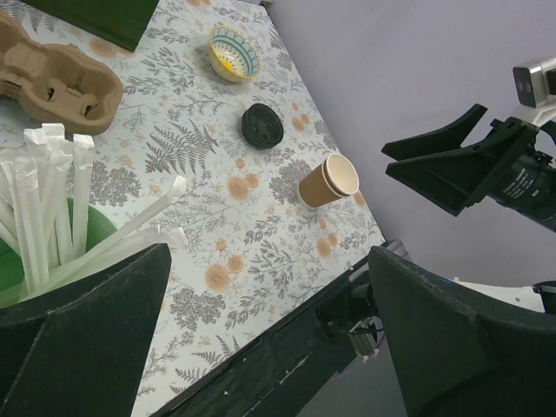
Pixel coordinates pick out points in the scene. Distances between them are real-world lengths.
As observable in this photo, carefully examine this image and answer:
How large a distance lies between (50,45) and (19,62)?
49 mm

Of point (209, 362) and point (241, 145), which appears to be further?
point (241, 145)

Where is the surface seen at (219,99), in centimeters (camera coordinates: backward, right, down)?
(-67.0, -10.2, -22.1)

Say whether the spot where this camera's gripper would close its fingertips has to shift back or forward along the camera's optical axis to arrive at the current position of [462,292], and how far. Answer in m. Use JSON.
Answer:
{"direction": "back", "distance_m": 0.059}

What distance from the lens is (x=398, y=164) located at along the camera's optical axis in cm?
34.1

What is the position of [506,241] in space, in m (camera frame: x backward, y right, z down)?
(-0.727, 0.507, 0.063)

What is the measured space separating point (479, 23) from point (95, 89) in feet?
2.312

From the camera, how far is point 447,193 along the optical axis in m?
0.333

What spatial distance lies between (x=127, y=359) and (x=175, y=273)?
0.387 meters

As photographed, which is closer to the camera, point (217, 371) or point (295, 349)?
point (217, 371)

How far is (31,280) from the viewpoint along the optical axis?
0.291 meters

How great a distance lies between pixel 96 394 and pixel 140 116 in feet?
1.708

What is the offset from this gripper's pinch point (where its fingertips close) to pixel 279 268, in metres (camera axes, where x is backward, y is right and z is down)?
(-0.455, 0.016, 0.082)

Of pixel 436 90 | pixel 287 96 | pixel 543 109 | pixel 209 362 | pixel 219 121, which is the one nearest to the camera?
pixel 543 109

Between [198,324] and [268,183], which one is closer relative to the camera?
[198,324]

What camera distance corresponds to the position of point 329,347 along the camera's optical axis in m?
0.608

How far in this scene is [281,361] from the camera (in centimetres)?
53.6

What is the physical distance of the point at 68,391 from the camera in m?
0.077

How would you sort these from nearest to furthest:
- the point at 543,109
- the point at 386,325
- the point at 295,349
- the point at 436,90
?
the point at 386,325, the point at 543,109, the point at 295,349, the point at 436,90

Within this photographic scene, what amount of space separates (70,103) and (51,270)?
25.8 centimetres

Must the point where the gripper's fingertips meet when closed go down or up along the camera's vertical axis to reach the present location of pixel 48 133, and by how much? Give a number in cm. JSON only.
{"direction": "up", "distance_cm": 7.5}

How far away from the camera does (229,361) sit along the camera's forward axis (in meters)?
0.483

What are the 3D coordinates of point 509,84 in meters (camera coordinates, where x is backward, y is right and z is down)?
(-0.645, 0.457, -0.243)

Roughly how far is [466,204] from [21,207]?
0.380 m

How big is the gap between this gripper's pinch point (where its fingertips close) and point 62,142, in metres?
0.192

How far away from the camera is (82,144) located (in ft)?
0.823

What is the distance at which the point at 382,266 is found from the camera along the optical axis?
0.429 ft
